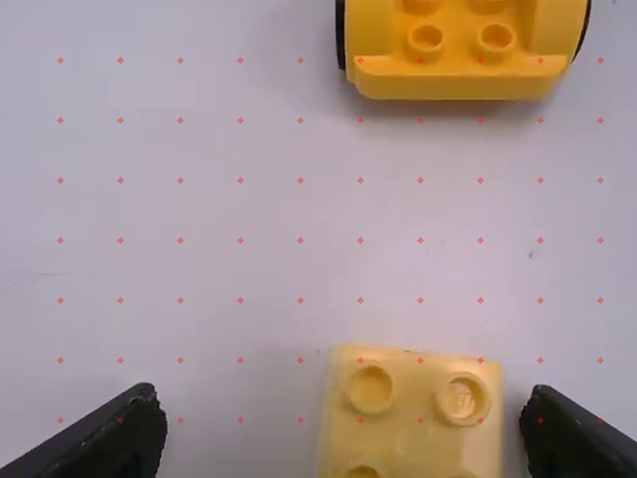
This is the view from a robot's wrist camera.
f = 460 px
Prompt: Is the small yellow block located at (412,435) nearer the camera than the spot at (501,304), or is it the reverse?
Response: The small yellow block located at (412,435).

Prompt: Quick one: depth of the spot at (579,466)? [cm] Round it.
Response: About 7 cm.

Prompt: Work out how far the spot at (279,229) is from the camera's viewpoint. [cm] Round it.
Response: About 12 cm.

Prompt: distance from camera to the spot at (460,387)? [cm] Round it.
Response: About 9 cm.

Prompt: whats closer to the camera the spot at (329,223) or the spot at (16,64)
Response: The spot at (329,223).

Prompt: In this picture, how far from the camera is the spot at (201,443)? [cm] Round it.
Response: About 10 cm.

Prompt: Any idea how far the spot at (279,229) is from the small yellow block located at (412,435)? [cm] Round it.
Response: About 6 cm.

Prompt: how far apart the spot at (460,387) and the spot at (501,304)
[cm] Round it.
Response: About 3 cm.

